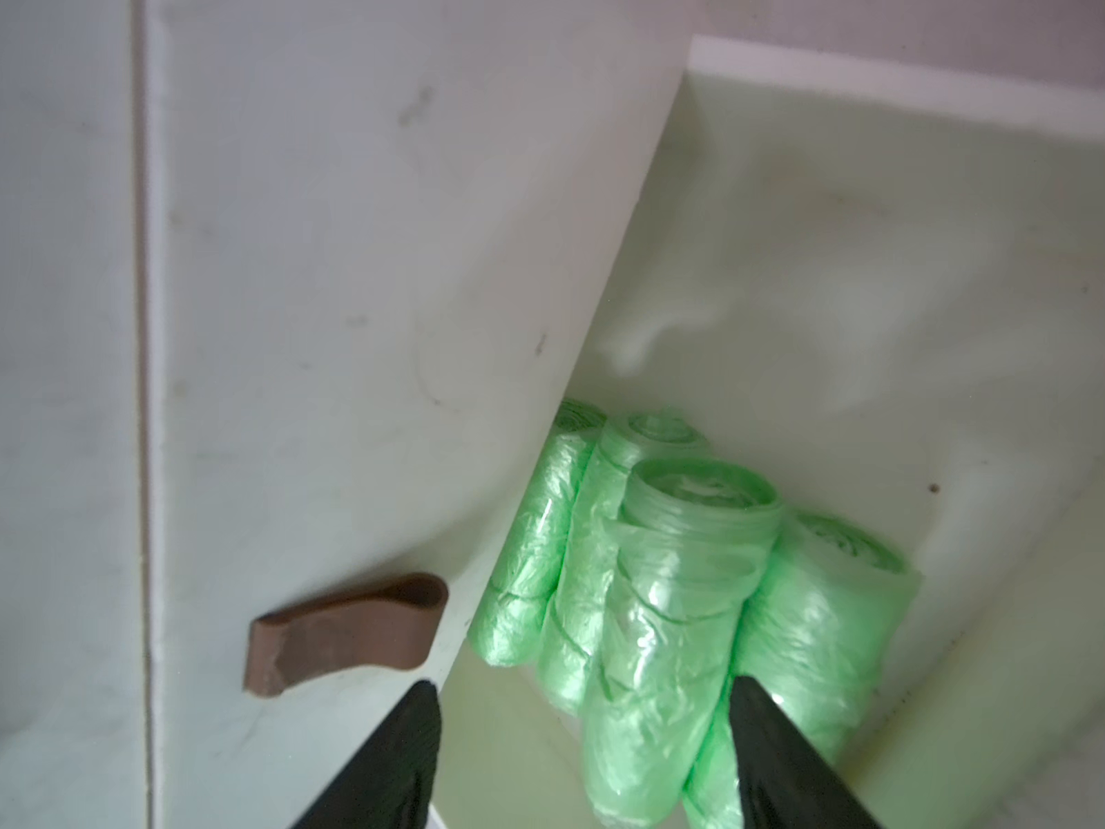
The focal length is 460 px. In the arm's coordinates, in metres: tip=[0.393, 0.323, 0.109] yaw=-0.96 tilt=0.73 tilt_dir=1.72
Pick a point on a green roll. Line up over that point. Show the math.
Green roll: pixel (541, 537)
Spot straight below the gripper: (655, 634)
Gap right in the image ≈ -0.048 m
Gap up in the image ≈ 0.009 m
Image right, in the arm's axes = (cos(yaw), sin(yaw)) = (cos(-0.96), sin(-0.96)) = (0.574, -0.819)
Image up, in the arm's axes = (-sin(yaw), cos(yaw)) = (0.819, 0.574)
Move = gap right · image right + gap up · image up = -0.048 · (0.574, -0.819) + 0.009 · (0.819, 0.574) = (-0.020, 0.044) m
Target = tip + move = (0.393, 0.323) + (-0.020, 0.044) = (0.373, 0.367) m
Distance to move = √((-0.020)² + 0.044²) = 0.048 m
Lined up before the move (within 0.02 m)? 0.048 ≥ 0.02, so no
